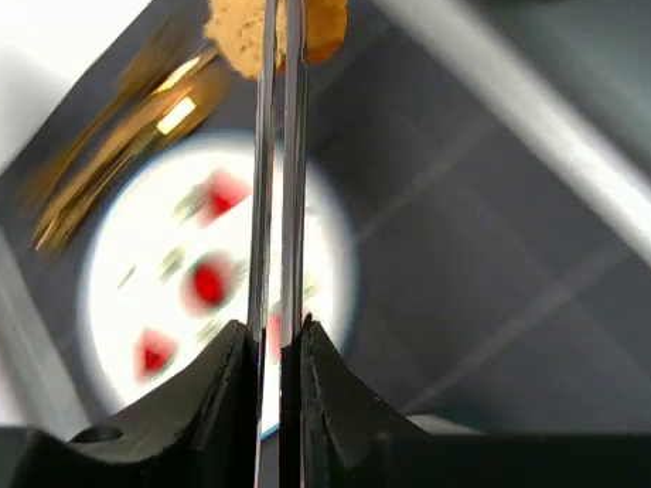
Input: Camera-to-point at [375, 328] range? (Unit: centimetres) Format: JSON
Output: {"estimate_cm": 33.0}
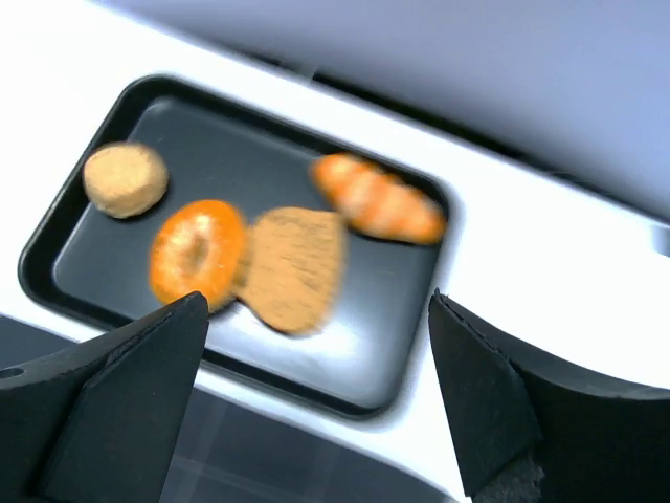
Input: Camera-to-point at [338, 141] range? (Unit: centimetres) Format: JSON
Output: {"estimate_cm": 40.5}
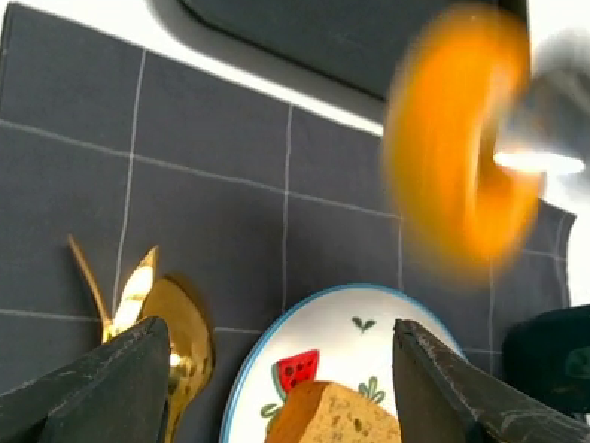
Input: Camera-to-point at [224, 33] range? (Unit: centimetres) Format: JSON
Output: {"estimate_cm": 36.0}
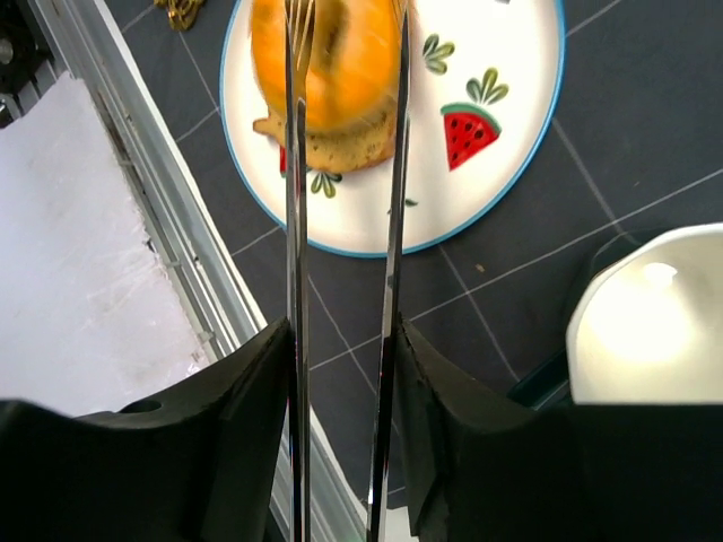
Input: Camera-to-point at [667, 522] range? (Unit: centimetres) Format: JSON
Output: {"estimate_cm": 2.9}
